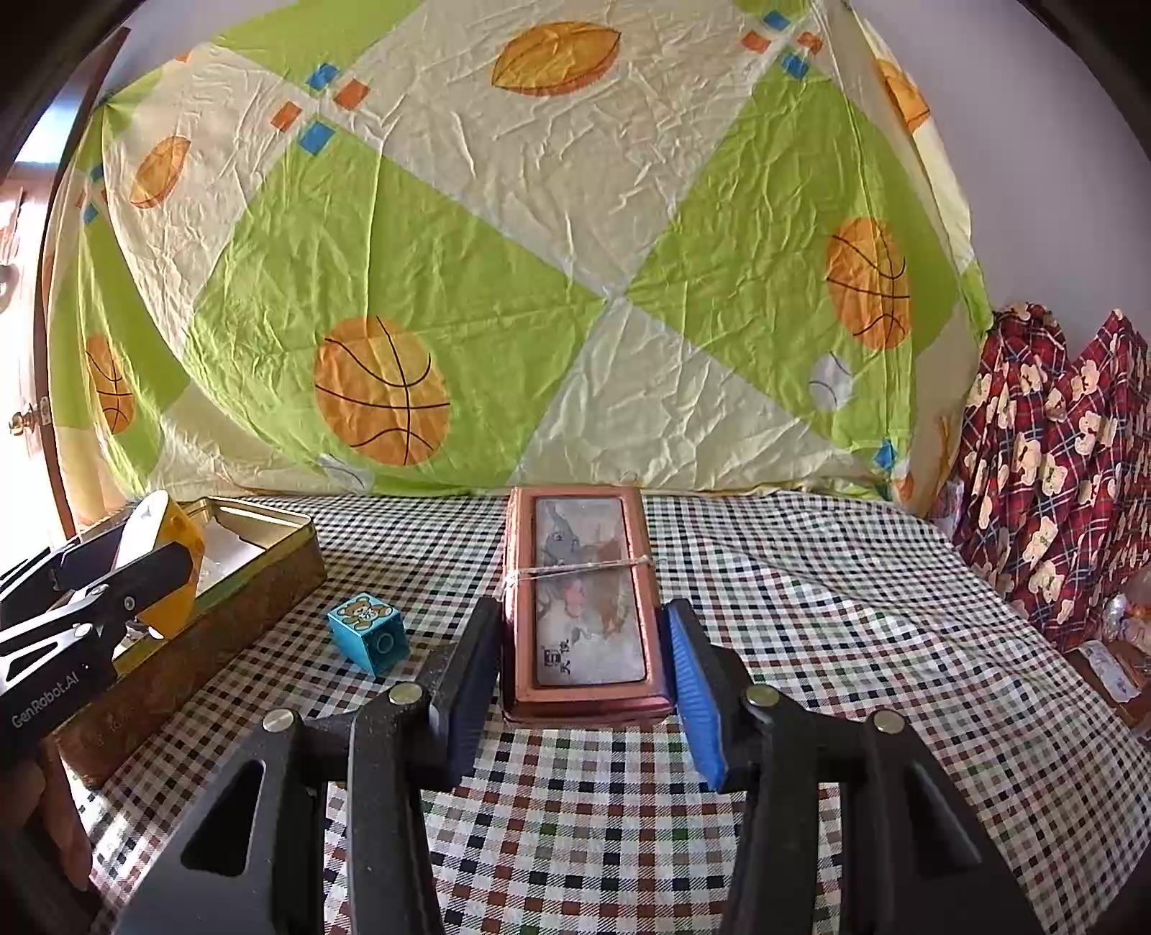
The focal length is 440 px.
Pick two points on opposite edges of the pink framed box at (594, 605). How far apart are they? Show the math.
True size ≈ 4.0 cm
Opposite edges: (505, 608), (658, 603)
Size in the image = √((658 − 505)² + (608 − 603)²) = 153 px
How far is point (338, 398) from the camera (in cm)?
40.3
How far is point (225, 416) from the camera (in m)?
0.415
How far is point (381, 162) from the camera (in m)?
0.320
